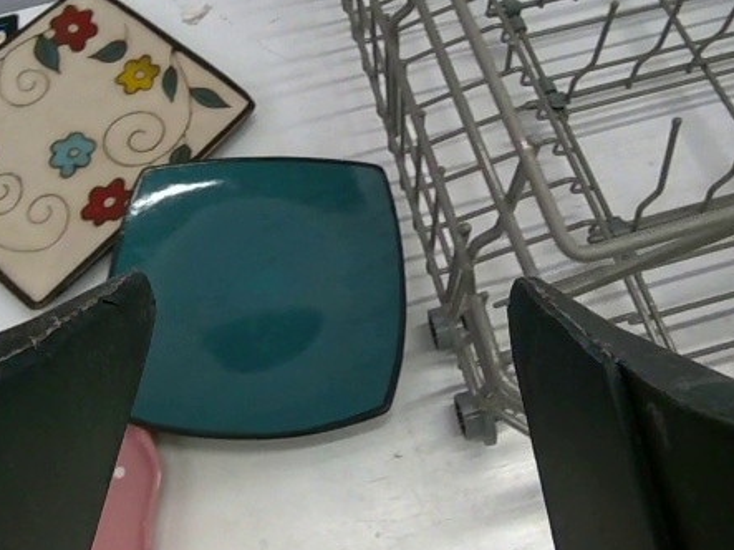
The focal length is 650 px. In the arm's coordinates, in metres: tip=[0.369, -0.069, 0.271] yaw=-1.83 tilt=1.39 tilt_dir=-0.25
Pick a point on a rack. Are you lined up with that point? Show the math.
Rack: pixel (625, 60)
Spot straight below the gripper: (371, 461)
Error right in the image ≈ 0.183 m
Error up in the image ≈ 0.261 m
Image right, in the arm's axes = (cos(yaw), sin(yaw)) = (cos(-1.83), sin(-1.83)) = (-0.256, -0.967)
Image up, in the arm's axes = (-sin(yaw), cos(yaw)) = (0.967, -0.256)
Move = error right · image right + error up · image up = 0.183 · (-0.256, -0.967) + 0.261 · (0.967, -0.256) = (0.206, -0.244) m
New position = tip + move = (0.369, -0.069) + (0.206, -0.244) = (0.575, -0.313) m
Length of the move = √(0.206² + (-0.244)²) = 0.319 m
Lined up (within 0.02 m)? 0.319 ≥ 0.02, so no
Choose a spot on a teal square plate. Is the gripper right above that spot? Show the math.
Teal square plate: pixel (269, 259)
Spot straight below the gripper: (371, 461)
Error right in the image ≈ -0.064 m
Error up in the image ≈ 0.122 m
Image right, in the arm's axes = (cos(yaw), sin(yaw)) = (cos(-1.83), sin(-1.83)) = (-0.256, -0.967)
Image up, in the arm's axes = (-sin(yaw), cos(yaw)) = (0.967, -0.256)
Move = error right · image right + error up · image up = -0.064 · (-0.256, -0.967) + 0.122 · (0.967, -0.256) = (0.134, 0.031) m
New position = tip + move = (0.369, -0.069) + (0.134, 0.031) = (0.503, -0.038) m
Length of the move = √(0.134² + 0.031²) = 0.138 m
Lined up (within 0.02 m)? 0.138 ≥ 0.02, so no
